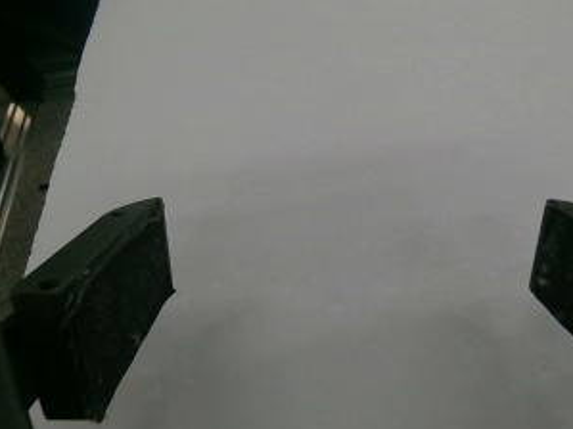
Taking depth into account, the point at (445, 330) and the point at (328, 89) are 0.109 metres apart.
The camera sees the point at (472, 336) at a depth of 0.116 metres.
Seen from the camera, the point at (114, 58) lies at a depth of 0.206 metres.
The point at (489, 50) and the point at (322, 422) are 0.164 metres apart.
